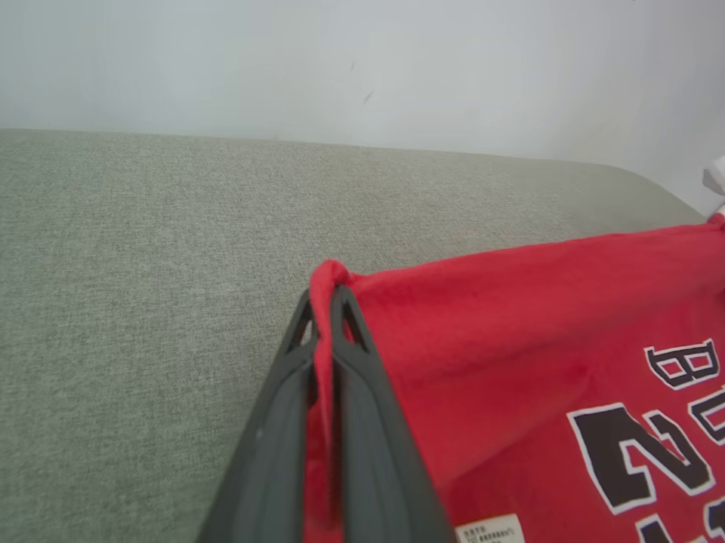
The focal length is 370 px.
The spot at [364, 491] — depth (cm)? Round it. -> approximately 6cm
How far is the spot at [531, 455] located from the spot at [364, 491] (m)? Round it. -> approximately 0.13m
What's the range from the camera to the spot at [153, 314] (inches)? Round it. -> approximately 6in
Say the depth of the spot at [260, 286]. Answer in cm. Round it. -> approximately 17cm
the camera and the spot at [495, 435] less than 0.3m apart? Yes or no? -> yes
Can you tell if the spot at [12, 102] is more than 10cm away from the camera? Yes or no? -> yes
